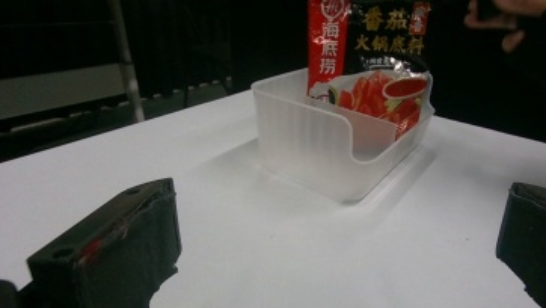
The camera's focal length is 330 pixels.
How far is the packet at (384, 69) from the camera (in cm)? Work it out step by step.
Real size ≈ 13.8 cm
Endpoints: (308, 69), (427, 69)
Apparent size = 427 - 308 = 119 px
Distance from the camera = focal length × real size / apparent size = 330 × 13.8 / 119 = 38.3 cm
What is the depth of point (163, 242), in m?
0.083
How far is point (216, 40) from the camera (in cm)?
239.8
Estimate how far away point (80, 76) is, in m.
1.539
